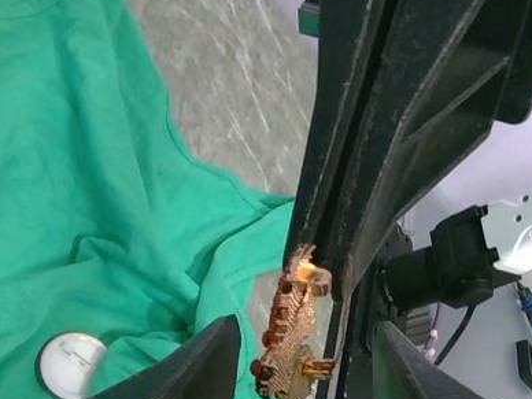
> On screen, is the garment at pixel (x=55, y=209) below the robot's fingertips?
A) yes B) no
B
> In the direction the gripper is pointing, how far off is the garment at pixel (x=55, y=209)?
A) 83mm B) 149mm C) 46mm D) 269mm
B
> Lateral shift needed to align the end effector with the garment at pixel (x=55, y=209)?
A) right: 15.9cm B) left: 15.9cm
B
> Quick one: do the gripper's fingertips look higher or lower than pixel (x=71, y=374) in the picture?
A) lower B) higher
B
